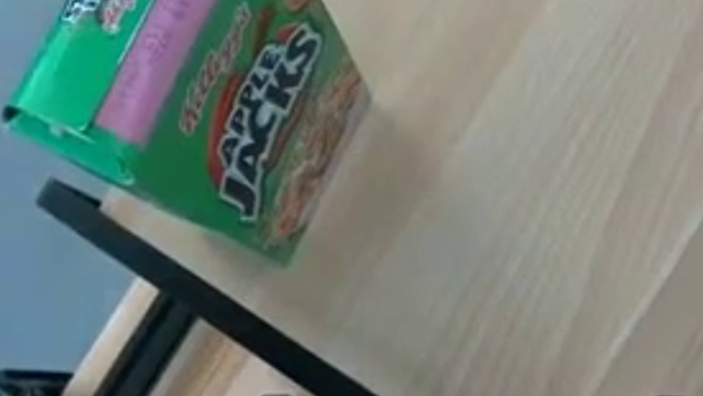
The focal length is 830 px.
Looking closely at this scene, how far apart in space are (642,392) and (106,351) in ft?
0.97

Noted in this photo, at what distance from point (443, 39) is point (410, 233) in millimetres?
74

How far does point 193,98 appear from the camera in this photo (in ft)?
0.69

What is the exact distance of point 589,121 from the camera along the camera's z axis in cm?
29.4

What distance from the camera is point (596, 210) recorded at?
286 mm

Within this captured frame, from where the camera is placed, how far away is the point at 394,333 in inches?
11.48

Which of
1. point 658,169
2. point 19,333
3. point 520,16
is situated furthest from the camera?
point 19,333

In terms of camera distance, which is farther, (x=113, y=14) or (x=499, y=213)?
(x=499, y=213)

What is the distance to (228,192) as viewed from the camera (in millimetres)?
245

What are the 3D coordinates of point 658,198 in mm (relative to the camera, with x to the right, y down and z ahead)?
(106, 0, 282)

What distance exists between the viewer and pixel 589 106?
296 millimetres

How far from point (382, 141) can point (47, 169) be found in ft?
4.43

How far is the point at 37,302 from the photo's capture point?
148.6cm

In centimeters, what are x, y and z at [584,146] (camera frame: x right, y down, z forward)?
(8.3, -1.8, 29.2)

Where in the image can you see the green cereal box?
(200, 60)

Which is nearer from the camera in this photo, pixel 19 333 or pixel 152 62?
pixel 152 62

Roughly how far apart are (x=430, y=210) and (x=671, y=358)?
0.18m

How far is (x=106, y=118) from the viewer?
7.70 inches
